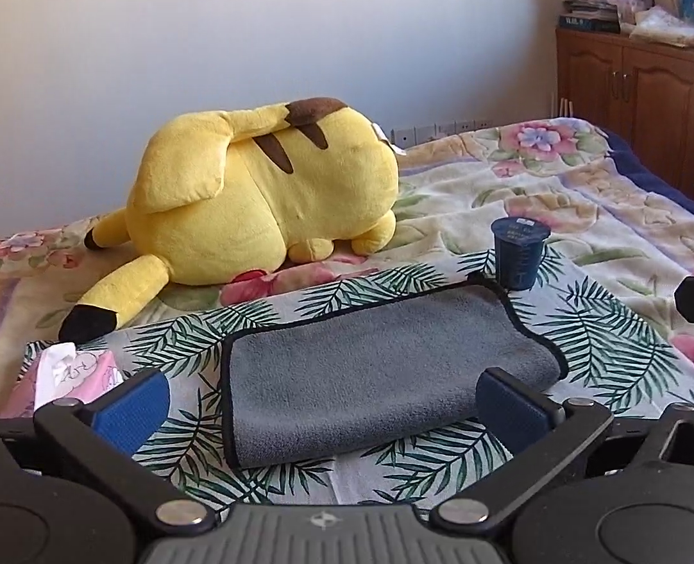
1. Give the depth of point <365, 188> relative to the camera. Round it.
63 centimetres.
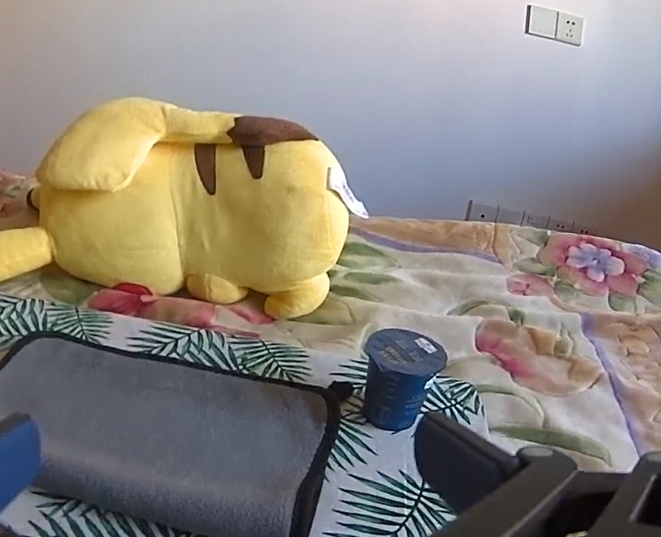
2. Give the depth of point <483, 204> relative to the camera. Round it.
164 centimetres.
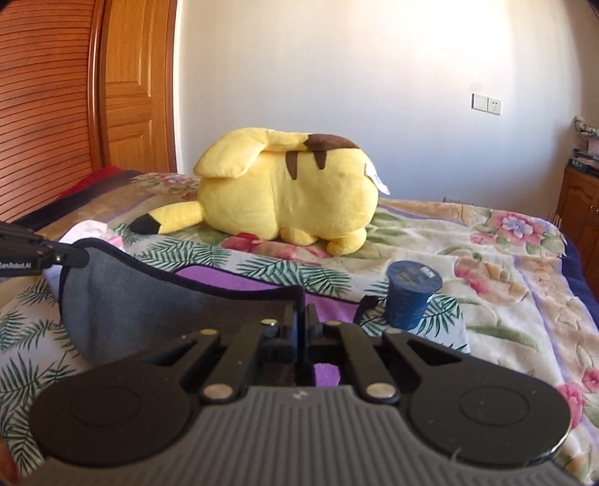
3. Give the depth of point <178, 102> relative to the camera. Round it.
160 centimetres.
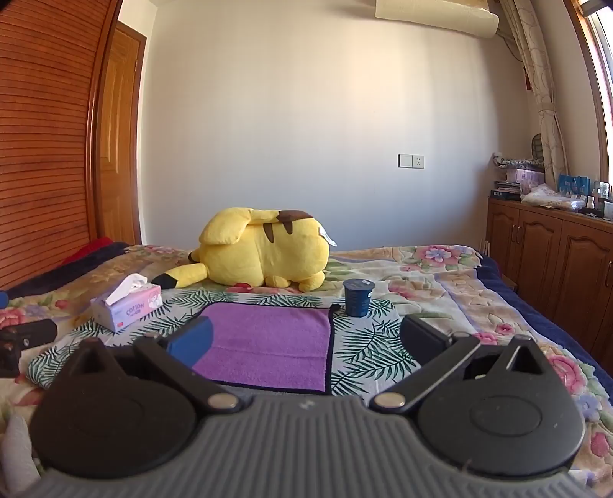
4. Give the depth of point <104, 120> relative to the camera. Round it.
134 centimetres.
